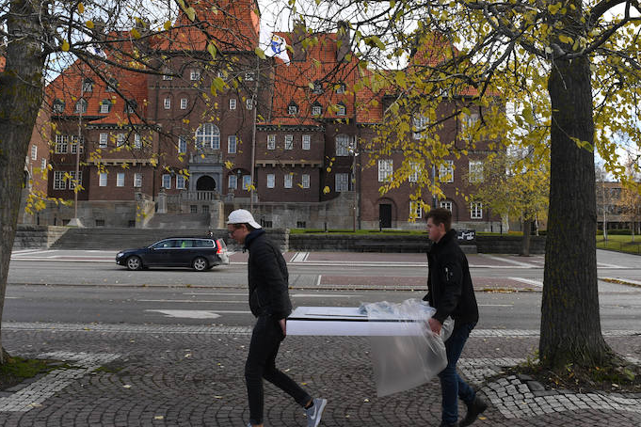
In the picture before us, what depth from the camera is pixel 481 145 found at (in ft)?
160

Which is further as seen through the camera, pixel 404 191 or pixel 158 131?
pixel 404 191

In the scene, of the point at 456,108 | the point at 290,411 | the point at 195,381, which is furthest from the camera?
the point at 456,108

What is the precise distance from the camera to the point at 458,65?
7620 millimetres

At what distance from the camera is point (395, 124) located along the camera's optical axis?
8.25 metres

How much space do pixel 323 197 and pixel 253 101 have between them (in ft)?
169

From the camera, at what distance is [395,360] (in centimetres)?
471

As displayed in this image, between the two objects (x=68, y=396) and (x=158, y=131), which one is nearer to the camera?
(x=68, y=396)

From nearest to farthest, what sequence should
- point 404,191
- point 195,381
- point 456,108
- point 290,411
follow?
1. point 290,411
2. point 195,381
3. point 456,108
4. point 404,191

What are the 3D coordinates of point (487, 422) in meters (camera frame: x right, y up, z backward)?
(1.55, -1.94, -4.99)

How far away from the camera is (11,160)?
20.5 feet

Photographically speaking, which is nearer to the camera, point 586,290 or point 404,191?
point 586,290

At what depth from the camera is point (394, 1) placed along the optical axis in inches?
206

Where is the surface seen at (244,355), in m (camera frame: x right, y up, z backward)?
(-1.07, -2.00, -7.72)

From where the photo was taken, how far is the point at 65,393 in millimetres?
5837

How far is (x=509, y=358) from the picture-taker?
294 inches

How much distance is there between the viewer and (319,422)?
4.93m

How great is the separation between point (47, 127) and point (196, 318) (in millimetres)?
4652

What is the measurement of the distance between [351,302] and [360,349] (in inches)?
234

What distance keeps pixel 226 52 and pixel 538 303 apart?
1120 centimetres

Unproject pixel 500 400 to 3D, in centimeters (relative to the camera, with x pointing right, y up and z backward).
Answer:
(187, -194, -556)

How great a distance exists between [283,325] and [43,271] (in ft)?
65.0

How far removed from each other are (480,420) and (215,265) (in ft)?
66.0
